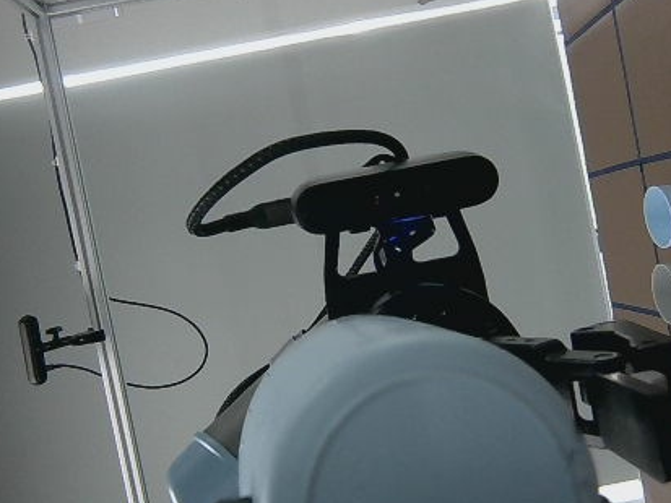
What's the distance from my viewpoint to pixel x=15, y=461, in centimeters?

Its depth is about 249.0cm.

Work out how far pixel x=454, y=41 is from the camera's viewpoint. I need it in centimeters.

About 237.9cm from the camera.

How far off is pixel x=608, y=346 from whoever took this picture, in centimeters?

Pixel x=608, y=346 sits about 25.4cm away.

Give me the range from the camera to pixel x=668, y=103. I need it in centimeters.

Roughly 101.0cm.

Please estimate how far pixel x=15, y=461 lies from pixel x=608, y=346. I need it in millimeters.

That's roughly 2594mm.

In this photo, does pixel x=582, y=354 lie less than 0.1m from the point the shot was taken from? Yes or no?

No.

